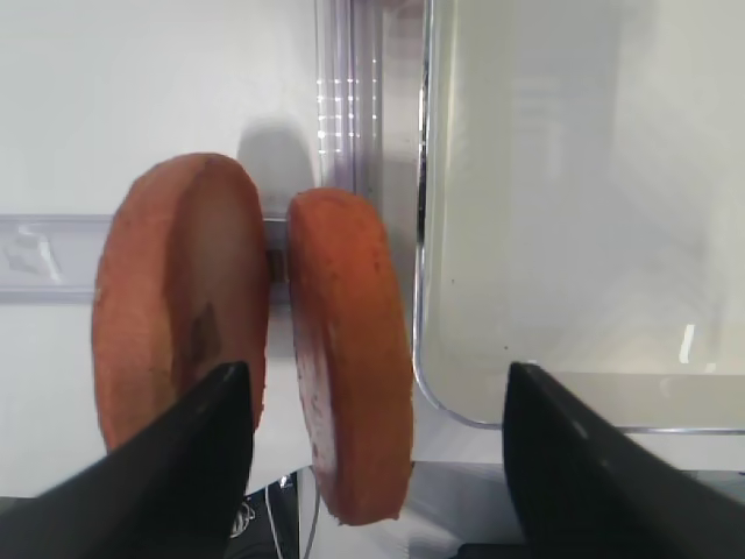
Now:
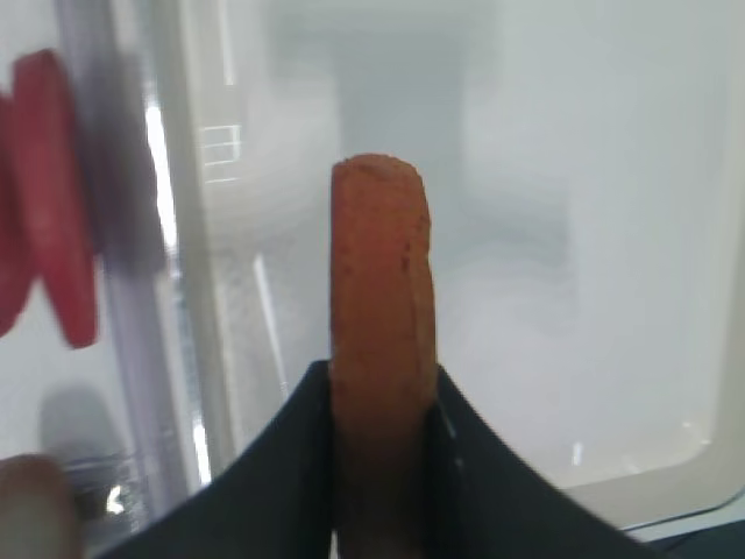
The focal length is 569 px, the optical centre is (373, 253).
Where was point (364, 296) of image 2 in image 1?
moved
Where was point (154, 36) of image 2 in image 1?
out of view
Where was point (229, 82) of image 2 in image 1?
out of view
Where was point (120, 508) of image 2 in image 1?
hidden
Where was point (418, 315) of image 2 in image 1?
moved
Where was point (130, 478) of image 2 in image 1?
hidden
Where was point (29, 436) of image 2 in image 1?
hidden
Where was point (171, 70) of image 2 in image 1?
out of view
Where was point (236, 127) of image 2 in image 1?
out of view
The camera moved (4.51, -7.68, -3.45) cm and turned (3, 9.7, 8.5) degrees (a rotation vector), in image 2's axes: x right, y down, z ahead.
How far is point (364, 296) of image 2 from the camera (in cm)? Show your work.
Match in image 1: it moved, so can't triangulate
Depth by eye ~ 9.3 cm
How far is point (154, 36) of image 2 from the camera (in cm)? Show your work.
Match in image 1: out of view, so can't triangulate
Depth by eye ~ 20.2 cm
